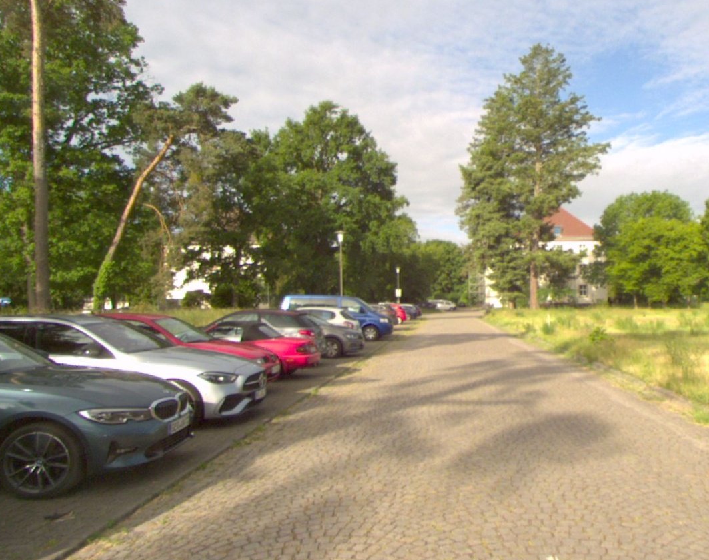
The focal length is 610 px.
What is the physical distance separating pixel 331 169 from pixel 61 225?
122ft

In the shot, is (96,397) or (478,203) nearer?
(96,397)

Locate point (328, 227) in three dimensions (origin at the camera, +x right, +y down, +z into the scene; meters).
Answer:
(-2.12, -6.00, 73.37)

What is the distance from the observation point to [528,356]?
17098 mm

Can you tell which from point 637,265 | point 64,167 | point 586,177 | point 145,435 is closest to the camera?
point 145,435

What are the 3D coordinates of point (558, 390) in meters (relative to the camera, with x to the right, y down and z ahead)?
(3.73, 1.99, 10.38)

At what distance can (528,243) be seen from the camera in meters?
68.7

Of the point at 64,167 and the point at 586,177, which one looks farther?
the point at 586,177

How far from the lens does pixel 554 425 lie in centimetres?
756

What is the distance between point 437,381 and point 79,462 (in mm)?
8041

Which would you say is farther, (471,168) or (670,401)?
(471,168)

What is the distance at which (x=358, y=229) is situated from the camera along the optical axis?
2985 inches

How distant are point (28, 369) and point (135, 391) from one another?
1.23 metres

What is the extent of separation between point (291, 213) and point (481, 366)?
5605 centimetres

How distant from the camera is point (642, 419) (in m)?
7.67

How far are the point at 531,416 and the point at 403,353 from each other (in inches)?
468

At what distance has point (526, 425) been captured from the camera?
7.64m

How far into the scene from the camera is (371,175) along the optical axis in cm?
7787

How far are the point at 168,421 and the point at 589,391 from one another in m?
7.27

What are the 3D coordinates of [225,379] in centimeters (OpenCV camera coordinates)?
(-157, 131, 851)

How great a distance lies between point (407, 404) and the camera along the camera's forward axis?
32.2ft

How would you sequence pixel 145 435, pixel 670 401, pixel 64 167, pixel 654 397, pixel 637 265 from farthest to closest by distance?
pixel 637 265, pixel 64 167, pixel 654 397, pixel 670 401, pixel 145 435

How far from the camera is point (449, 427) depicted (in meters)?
7.80
